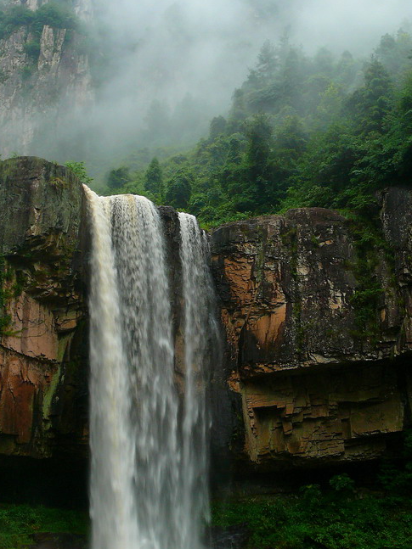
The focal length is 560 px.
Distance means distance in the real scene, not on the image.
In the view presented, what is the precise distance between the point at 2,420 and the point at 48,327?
2.81m

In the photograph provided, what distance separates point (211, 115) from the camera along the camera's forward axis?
60.5 metres

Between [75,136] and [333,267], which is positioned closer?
[333,267]

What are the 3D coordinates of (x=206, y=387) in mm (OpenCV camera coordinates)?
(37, 3657, 18115)

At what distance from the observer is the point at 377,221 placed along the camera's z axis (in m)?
18.5

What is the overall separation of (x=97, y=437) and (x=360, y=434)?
8.26 m

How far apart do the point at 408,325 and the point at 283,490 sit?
6.87 m

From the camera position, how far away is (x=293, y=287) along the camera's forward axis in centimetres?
1791

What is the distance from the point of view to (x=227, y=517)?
57.0ft

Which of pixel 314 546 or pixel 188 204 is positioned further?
pixel 188 204

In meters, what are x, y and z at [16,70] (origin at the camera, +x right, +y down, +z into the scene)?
(-20.04, -21.63, 59.76)

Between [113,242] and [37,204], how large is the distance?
2.87m

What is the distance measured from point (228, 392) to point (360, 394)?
4.31 meters

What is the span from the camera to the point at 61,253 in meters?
16.4

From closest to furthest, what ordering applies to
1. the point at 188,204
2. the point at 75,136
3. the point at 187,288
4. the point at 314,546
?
the point at 314,546 < the point at 187,288 < the point at 188,204 < the point at 75,136

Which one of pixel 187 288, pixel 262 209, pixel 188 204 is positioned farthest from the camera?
pixel 188 204

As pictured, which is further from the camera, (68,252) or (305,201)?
(305,201)

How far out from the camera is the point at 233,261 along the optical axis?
61.6ft

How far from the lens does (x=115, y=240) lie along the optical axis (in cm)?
1817

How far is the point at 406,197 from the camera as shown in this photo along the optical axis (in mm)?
17792

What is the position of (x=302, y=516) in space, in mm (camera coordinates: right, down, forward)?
(2937, 7324, 16835)

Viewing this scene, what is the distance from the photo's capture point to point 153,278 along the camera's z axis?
1838 cm

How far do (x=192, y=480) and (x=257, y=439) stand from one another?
2.37 m
